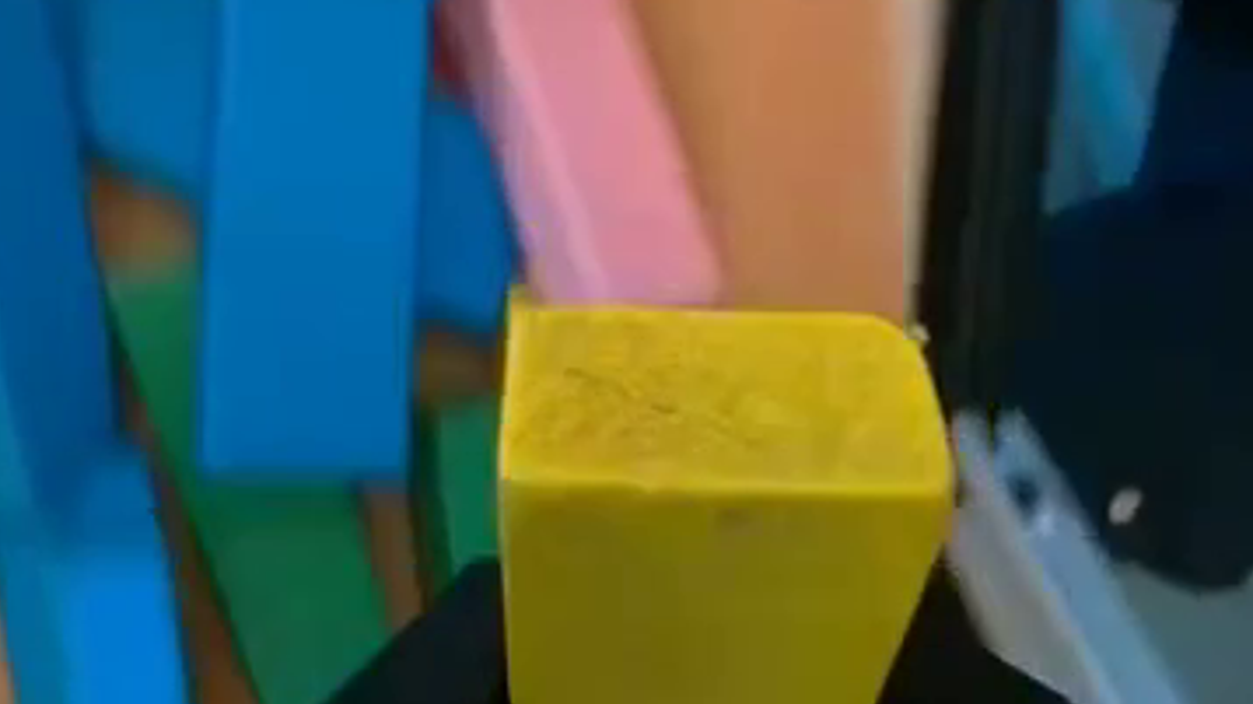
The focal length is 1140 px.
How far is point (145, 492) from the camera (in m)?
0.143
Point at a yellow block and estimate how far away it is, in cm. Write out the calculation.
Pixel: (705, 621)
Edges: (504, 635), (896, 651)
Apparent size = √((896 − 504)² + (651 − 635)²) = 392 px
Actual size ≈ 2.5 cm
Depth = focal length × actual size ÷ apparent size = 1140 × 2.5 ÷ 392 = 7.3 cm
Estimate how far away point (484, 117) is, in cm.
16.1
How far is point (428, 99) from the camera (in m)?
0.157
